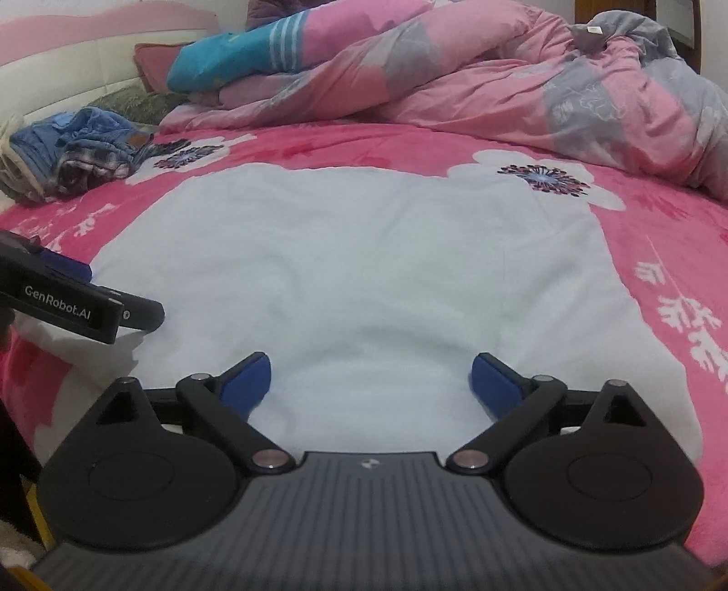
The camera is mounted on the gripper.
| the blue pillow seen at 237,50 distance from viewpoint | 61.6 centimeters |
| the spot at 345,147 distance from viewpoint | 51.0 centimeters |
| larger camera distance the spot at 261,213 or the spot at 642,408 | The spot at 261,213 |
| the spot at 256,184/the spot at 368,211 farther from lens | The spot at 256,184 |
| nearer to lens (the spot at 531,34 / the spot at 359,227) | The spot at 359,227 |
| range the blue pillow seen at 237,50 to the spot at 359,227 | 69.8 centimeters |
